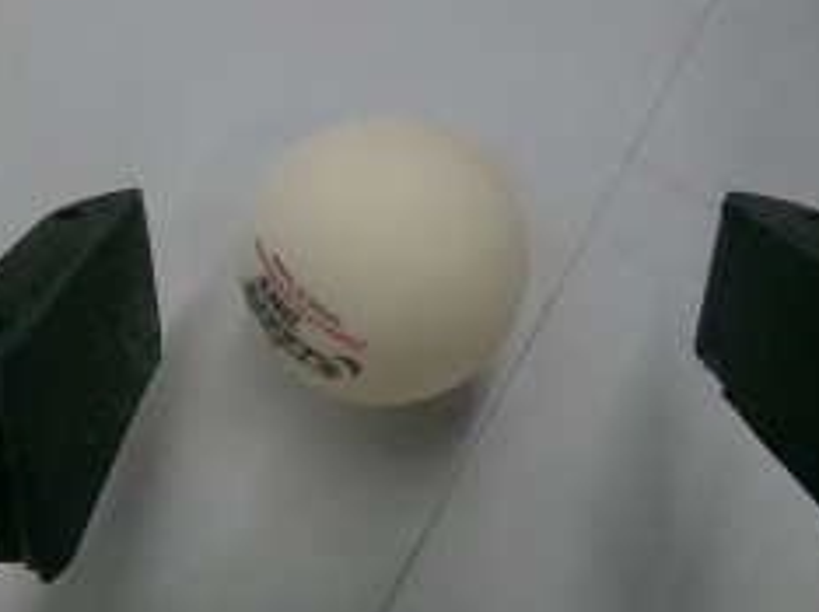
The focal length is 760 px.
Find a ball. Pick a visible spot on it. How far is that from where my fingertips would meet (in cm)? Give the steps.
Where the fingertips would meet: at (414, 271), depth: about 10.8 cm
Ball: at (390, 260), depth: about 8.9 cm
Forward = object depth - fingertip depth = 8.9 - 10.8 = -1.9 cm
Right of the fingertips: about -0.4 cm
Down from the fingertips: about -0.1 cm
Straight-line distance = sqrt(forward^2 + right^2 + down^2) = sqrt((-1.9)^2 + (-0.4)^2 + (-0.1)^2) = 1.9 cm
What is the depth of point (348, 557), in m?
0.110
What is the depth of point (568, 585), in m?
0.115
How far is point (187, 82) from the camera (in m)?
0.136
